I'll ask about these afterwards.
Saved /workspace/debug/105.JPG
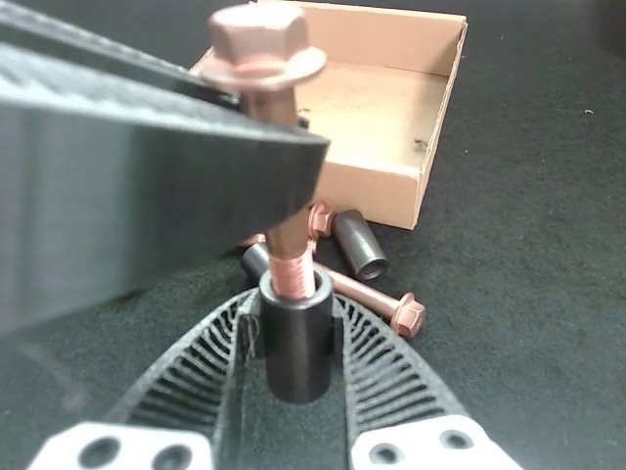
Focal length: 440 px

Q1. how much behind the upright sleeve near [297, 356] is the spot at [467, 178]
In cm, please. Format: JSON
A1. {"answer_cm": 15.0}

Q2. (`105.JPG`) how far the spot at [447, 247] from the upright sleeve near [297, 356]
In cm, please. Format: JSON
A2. {"answer_cm": 14.5}

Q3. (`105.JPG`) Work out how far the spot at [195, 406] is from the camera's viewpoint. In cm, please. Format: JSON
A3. {"answer_cm": 8.6}

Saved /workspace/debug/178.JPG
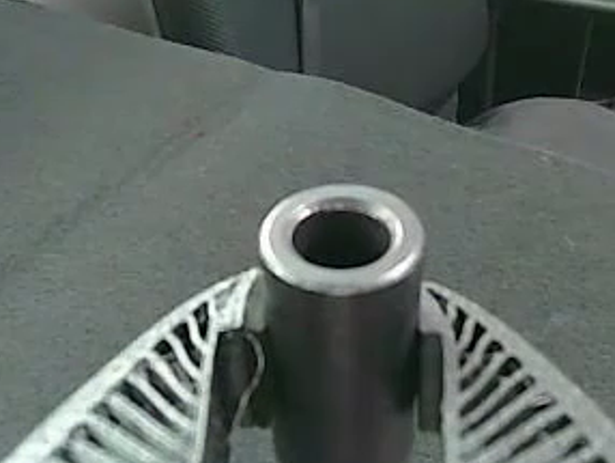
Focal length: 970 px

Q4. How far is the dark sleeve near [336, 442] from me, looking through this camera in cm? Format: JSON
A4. {"answer_cm": 12.7}

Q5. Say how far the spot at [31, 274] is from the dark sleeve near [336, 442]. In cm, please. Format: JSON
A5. {"answer_cm": 25.7}

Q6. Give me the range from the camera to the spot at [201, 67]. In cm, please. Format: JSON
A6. {"answer_cm": 51.2}

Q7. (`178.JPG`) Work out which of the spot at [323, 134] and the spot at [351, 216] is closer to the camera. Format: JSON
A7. {"answer": "spot at [351, 216]"}

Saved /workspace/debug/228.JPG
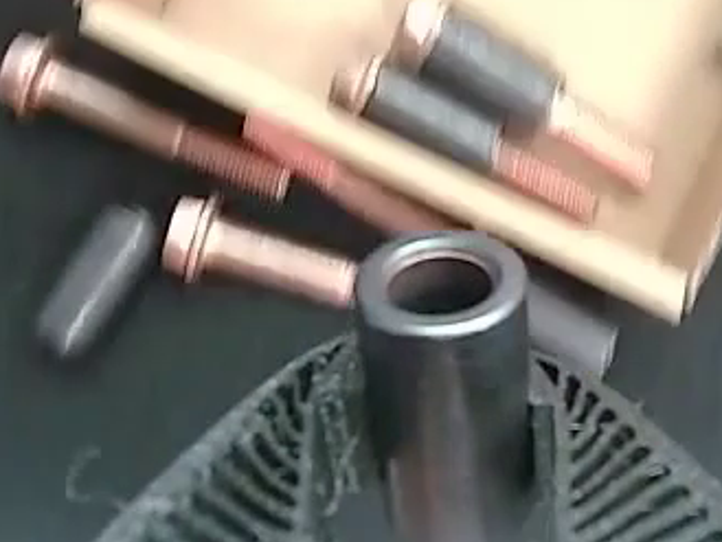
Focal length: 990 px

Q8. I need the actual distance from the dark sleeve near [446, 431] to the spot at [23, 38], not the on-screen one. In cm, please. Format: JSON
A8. {"answer_cm": 20.8}

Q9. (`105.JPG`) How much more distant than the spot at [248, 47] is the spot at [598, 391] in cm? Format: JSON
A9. {"answer_cm": 11.1}

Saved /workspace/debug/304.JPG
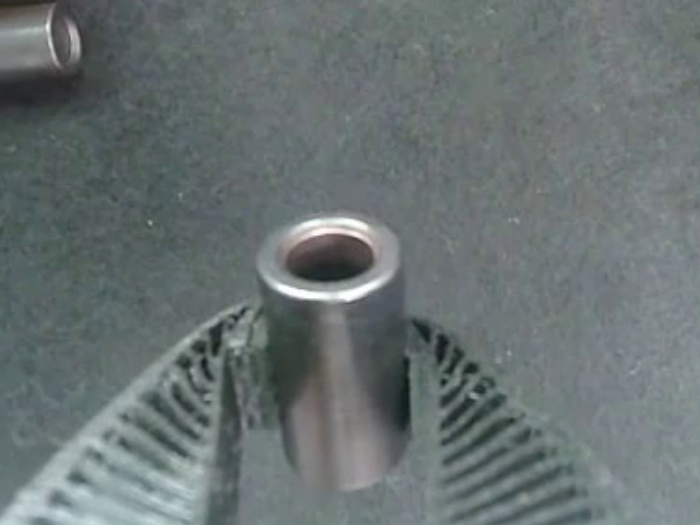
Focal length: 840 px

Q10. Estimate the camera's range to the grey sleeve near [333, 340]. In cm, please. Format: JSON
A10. {"answer_cm": 11.0}

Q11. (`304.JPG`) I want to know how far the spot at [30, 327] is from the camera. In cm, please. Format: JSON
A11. {"answer_cm": 22.2}

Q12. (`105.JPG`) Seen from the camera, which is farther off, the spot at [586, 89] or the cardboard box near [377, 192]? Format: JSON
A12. {"answer": "spot at [586, 89]"}

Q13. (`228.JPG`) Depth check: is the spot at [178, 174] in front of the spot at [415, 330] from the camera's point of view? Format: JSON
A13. {"answer": false}

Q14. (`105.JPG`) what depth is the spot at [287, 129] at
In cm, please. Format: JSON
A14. {"answer_cm": 8.0}

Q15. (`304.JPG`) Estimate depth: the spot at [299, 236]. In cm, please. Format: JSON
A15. {"answer_cm": 11.8}

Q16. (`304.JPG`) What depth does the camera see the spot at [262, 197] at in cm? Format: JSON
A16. {"answer_cm": 21.4}

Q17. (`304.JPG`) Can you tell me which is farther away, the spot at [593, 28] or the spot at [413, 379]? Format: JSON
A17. {"answer": "spot at [593, 28]"}

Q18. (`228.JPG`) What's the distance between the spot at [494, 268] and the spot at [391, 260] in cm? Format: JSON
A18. {"answer_cm": 1.2}

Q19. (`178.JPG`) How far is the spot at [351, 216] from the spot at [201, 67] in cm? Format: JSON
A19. {"answer_cm": 40.3}

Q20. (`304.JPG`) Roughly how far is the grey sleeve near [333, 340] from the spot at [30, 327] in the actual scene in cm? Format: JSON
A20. {"answer_cm": 13.8}

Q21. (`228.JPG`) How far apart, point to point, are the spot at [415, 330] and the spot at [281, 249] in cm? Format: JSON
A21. {"answer_cm": 16.5}

